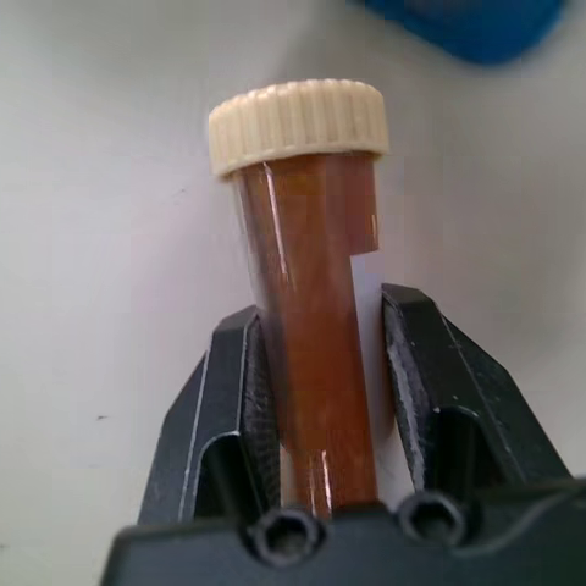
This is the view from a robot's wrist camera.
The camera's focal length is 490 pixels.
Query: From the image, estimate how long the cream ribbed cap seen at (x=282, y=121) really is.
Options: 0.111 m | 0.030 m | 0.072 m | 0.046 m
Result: 0.030 m
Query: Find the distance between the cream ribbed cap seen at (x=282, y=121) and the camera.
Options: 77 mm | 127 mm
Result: 77 mm
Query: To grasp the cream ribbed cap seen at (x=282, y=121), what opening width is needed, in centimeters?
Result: 1.1 cm
